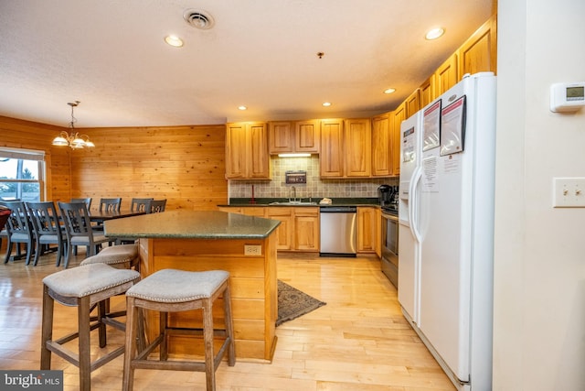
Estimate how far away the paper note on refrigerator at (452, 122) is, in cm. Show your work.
Edge pixels: (453, 100), (452, 154)
Actual size ≈ 30.1 cm
Size in pixels = √((453 − 452)² + (154 − 100)²) = 54 px
Focal length ≈ 240 px
Depth = focal length × actual size / size in pixels = 240 × 30.1 / 54 = 133.8 cm
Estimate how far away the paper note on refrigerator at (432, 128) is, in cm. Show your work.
Edge pixels: (431, 103), (429, 149)
Actual size ≈ 30.2 cm
Size in pixels = √((431 − 429)² + (149 − 103)²) = 46 px
Depth = focal length × actual size / size in pixels = 240 × 30.2 / 46 = 157.6 cm
